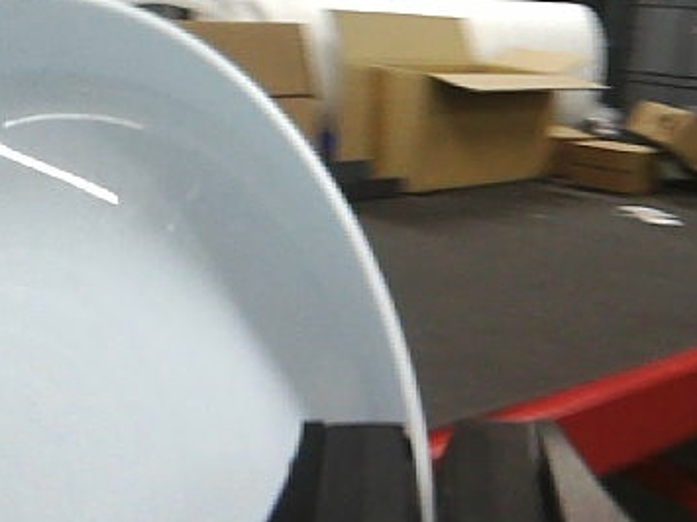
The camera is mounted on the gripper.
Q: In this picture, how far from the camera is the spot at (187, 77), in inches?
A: 6.6 in or so.
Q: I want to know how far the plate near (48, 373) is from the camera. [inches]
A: The depth is 7.2 in.
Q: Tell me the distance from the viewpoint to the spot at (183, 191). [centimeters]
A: About 17.8 cm from the camera.
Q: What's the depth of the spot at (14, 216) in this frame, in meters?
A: About 0.191 m from the camera.
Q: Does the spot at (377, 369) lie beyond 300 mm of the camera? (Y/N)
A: N.
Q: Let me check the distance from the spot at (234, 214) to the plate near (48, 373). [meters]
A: Around 0.046 m, point to point.
